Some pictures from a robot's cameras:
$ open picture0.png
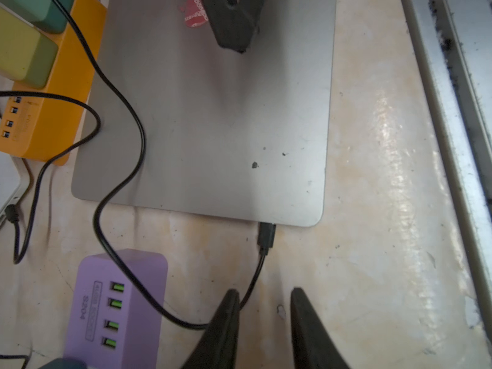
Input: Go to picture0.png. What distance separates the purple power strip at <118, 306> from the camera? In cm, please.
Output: 14.1
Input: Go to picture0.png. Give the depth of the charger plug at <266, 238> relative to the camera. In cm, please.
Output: 13.4
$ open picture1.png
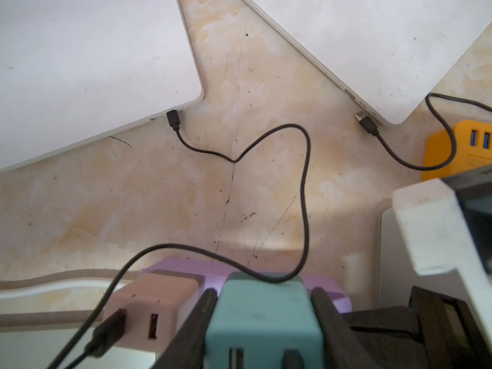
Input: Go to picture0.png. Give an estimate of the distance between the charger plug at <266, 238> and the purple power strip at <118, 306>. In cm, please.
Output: 10.4
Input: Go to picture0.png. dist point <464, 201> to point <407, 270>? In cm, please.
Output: 4.7
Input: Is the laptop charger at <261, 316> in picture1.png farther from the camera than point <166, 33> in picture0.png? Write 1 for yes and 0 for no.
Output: 0
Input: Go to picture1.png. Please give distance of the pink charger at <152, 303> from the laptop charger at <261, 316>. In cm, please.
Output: 6.8
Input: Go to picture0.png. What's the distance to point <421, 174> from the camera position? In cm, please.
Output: 11.4
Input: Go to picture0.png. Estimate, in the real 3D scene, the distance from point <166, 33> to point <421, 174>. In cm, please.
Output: 21.4
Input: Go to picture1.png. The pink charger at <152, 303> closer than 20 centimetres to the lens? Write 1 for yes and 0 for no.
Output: 1
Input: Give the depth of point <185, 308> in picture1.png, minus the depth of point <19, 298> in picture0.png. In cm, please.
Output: -9.6
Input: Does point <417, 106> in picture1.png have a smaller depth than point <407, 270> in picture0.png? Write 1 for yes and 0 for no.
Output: 0
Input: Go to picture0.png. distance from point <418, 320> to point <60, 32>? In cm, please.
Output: 33.3
